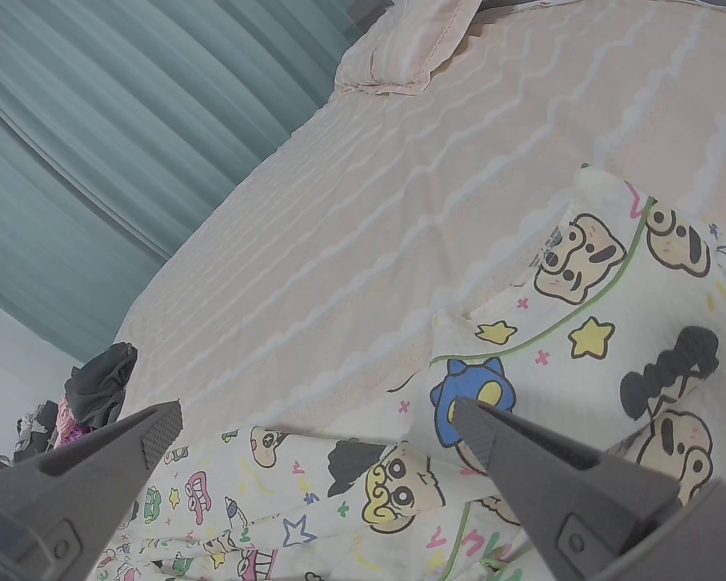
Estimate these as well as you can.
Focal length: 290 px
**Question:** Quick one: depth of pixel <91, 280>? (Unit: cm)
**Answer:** 140.0cm

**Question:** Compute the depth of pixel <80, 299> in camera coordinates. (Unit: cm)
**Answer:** 144.6cm

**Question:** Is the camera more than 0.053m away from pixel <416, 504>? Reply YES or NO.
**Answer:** YES

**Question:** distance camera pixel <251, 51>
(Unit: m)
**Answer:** 1.014m

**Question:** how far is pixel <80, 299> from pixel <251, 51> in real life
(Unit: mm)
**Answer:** 1987mm

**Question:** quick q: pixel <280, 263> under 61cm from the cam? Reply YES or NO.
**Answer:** YES

